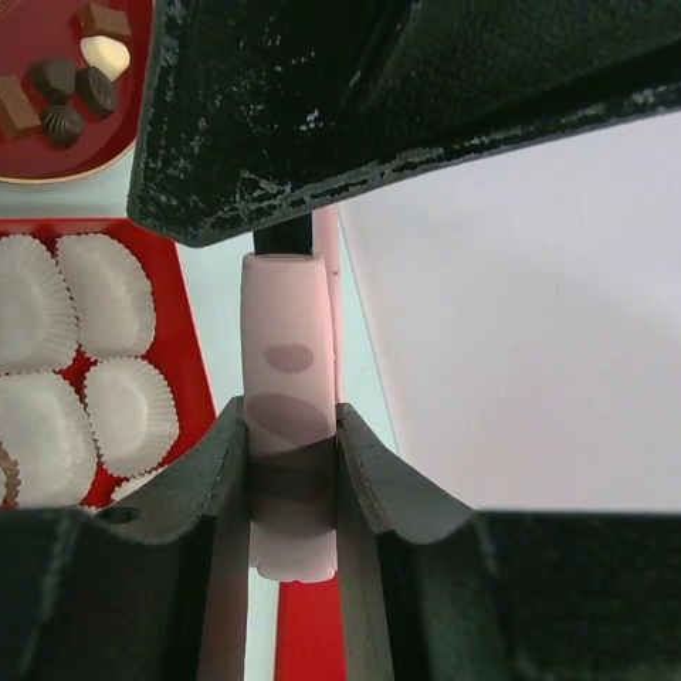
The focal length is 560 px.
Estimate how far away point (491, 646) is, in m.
0.036
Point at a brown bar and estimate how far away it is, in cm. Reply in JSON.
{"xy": [108, 21], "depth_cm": 41.2}
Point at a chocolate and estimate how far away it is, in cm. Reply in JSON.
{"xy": [95, 88], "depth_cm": 39.6}
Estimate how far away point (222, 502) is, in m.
0.080
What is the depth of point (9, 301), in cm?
32.7
